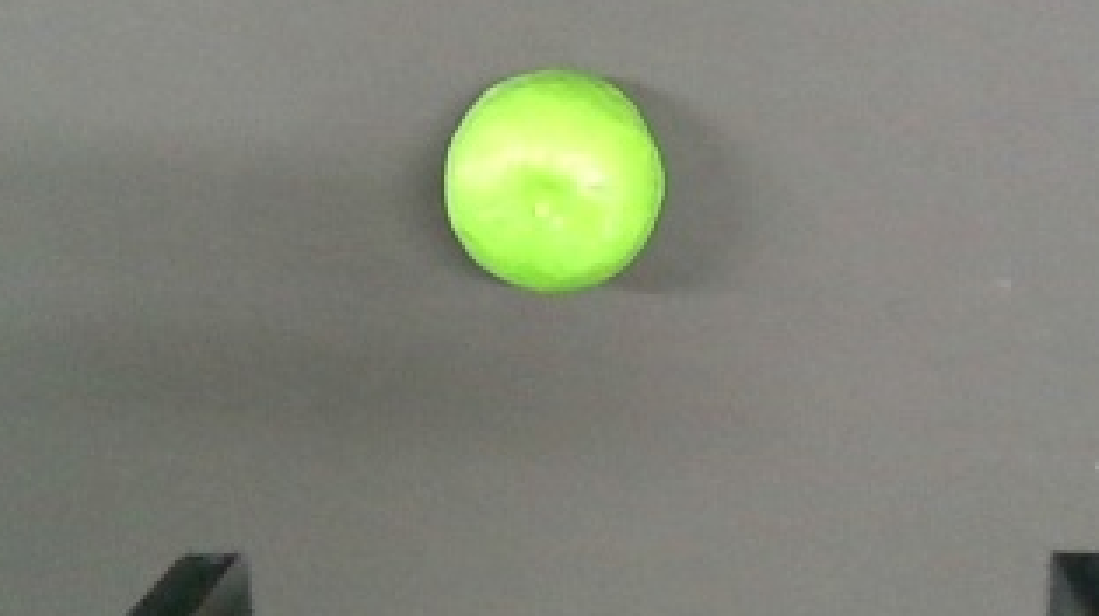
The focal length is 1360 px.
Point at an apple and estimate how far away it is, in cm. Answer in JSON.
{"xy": [558, 180], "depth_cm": 44.9}
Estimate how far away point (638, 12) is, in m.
0.505
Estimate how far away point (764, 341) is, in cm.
53.2
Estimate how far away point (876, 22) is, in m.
0.505
